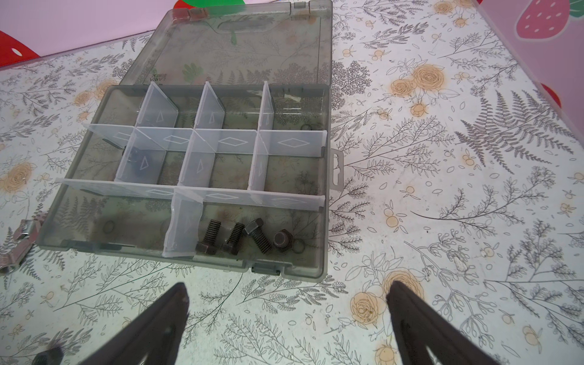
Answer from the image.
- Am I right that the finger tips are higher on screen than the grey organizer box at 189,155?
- no
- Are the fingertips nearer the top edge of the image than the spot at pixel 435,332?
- yes
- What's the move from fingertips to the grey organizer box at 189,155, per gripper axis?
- 10.3 cm to the left / 0.9 cm up / 14.5 cm forward
